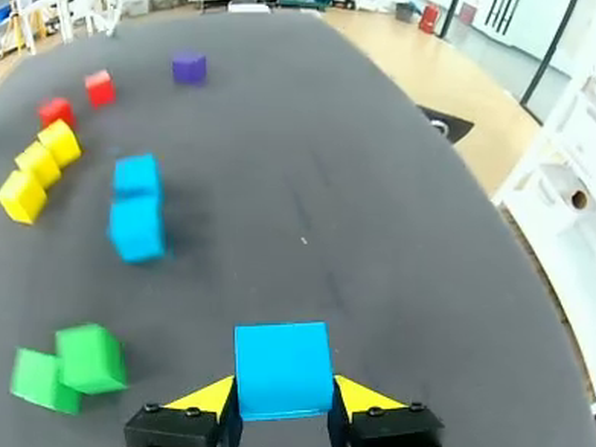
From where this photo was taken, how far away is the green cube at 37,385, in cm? Depth: 12.5cm.
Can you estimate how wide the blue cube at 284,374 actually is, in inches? Maybe 1.2in.
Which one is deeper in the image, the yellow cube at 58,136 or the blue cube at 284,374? Farther: the yellow cube
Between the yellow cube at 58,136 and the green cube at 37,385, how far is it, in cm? Straight line: 22.6cm.
